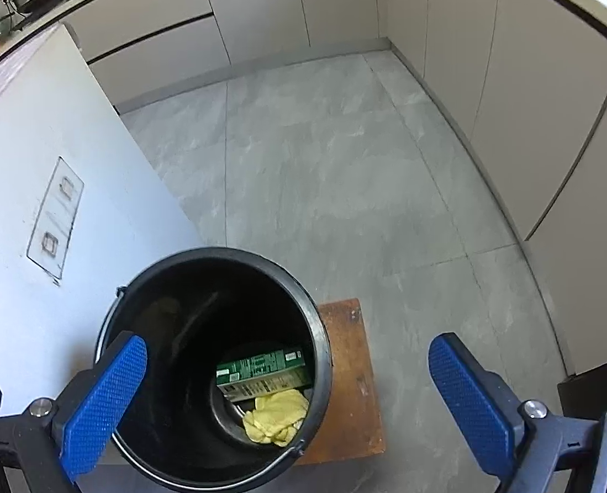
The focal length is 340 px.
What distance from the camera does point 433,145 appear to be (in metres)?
1.257

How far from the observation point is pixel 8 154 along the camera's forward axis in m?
0.305

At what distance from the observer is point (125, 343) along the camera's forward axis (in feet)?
0.311

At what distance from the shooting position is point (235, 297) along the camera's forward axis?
40.3 centimetres

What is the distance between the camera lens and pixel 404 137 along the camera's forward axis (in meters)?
1.300

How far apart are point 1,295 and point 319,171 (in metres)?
1.125

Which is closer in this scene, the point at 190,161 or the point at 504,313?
the point at 504,313

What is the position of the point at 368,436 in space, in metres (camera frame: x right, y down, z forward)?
(0.097, 0.277, 0.433)

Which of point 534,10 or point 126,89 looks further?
point 126,89

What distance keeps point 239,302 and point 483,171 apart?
107.1 centimetres

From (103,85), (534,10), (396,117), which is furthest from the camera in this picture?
(103,85)

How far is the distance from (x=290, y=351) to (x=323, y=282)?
59.1 centimetres

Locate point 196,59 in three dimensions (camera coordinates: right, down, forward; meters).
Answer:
(-0.563, -1.002, 1.556)

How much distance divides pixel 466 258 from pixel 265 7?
1446 millimetres

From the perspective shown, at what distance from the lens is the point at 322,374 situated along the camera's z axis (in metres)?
0.260

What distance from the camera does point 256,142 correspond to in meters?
1.401

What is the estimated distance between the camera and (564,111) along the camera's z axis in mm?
566

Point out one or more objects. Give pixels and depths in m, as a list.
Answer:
- wooden board (349, 380): 0.481 m
- crumpled yellow wad (275, 416): 0.414 m
- black bucket (321, 343): 0.275 m
- green carton (263, 370): 0.441 m
